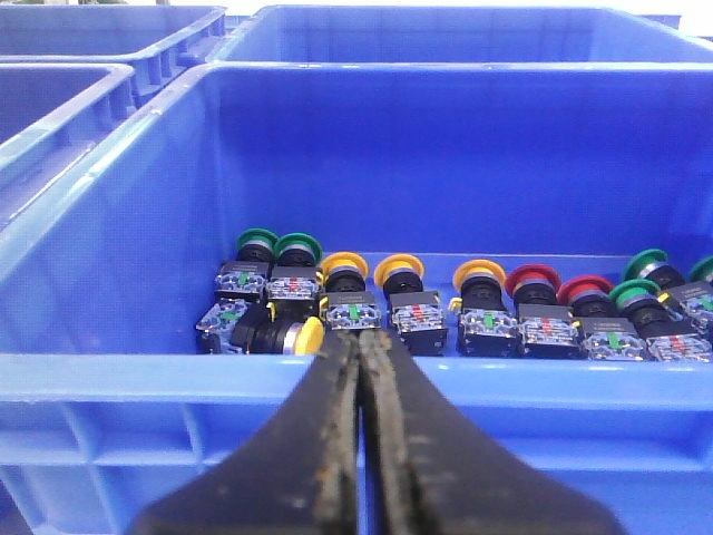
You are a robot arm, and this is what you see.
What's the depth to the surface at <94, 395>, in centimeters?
13.6 cm

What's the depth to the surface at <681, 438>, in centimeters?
15.5 cm

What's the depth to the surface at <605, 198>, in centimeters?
44.6 cm

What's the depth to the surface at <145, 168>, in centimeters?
28.1 cm

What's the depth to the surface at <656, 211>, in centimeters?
45.2 cm

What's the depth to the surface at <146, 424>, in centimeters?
15.4 cm

